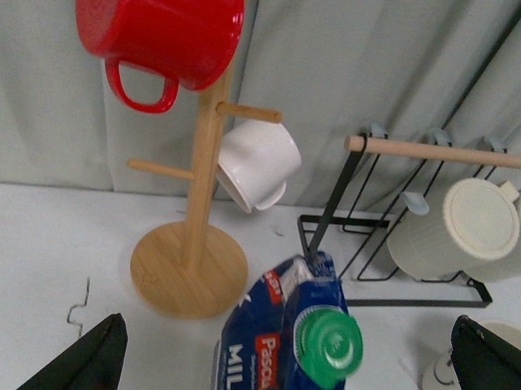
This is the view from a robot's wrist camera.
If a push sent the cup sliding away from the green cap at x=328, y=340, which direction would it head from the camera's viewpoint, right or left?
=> left
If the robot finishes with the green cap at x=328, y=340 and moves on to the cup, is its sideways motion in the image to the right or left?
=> left
